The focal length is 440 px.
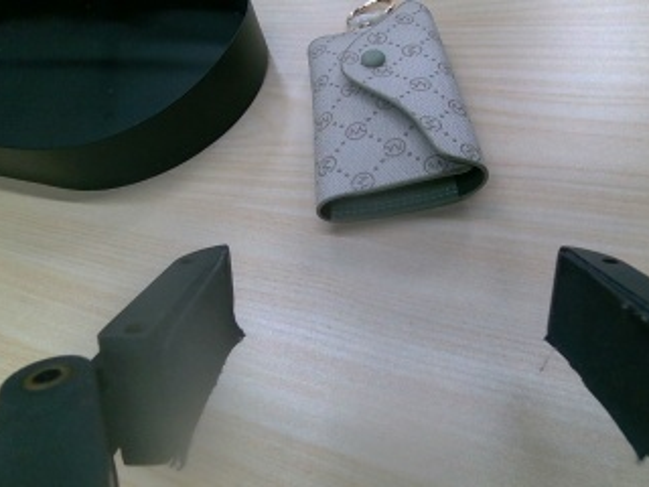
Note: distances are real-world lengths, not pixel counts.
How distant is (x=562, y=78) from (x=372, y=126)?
95 mm

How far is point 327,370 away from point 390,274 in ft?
0.134

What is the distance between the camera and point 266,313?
165 millimetres

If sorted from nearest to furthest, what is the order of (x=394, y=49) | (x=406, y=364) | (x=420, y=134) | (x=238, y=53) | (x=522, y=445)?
(x=522, y=445) → (x=406, y=364) → (x=420, y=134) → (x=394, y=49) → (x=238, y=53)

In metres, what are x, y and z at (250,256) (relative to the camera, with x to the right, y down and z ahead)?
(-0.030, 0.005, 0.181)

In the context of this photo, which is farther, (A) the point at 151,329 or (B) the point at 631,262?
(B) the point at 631,262

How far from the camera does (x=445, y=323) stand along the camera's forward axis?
14.7 centimetres

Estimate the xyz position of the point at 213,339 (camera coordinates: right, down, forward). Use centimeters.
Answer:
(-2.2, 1.9, 9.0)

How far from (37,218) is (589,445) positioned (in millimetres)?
248

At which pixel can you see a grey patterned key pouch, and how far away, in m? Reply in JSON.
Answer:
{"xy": [394, 112], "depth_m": 0.171}

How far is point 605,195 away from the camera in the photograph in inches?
6.18

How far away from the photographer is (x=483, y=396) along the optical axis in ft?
0.434

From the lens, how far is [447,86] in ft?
0.565

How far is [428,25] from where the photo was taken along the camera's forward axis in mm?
197

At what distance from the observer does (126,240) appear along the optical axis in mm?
201

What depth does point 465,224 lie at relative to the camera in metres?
0.165

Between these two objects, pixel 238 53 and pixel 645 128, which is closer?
pixel 645 128

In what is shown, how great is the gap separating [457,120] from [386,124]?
1.06 inches
